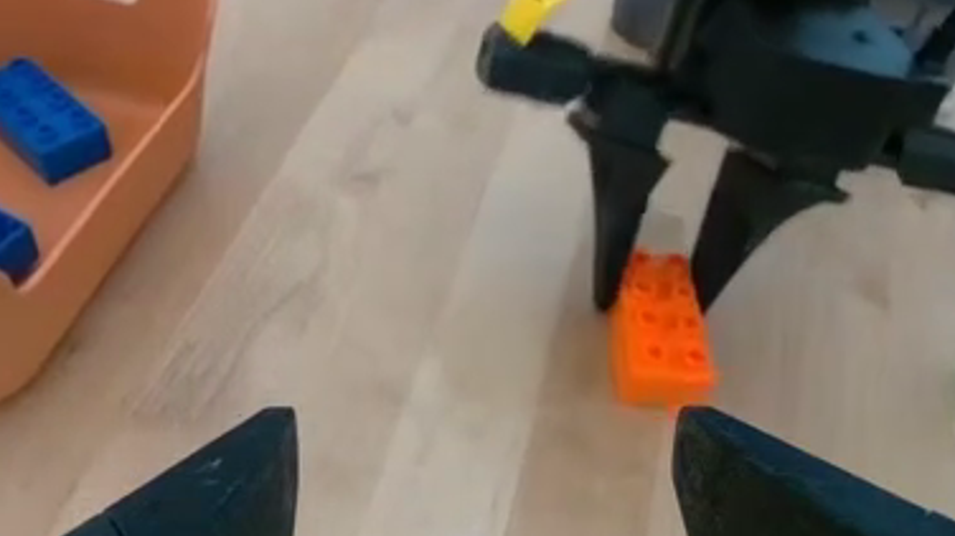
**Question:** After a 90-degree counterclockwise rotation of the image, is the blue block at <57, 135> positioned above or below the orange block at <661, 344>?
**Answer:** below

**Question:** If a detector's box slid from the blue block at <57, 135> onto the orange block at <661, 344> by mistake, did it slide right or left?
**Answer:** right

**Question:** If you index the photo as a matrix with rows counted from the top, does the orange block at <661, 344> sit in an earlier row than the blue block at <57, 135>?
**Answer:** no

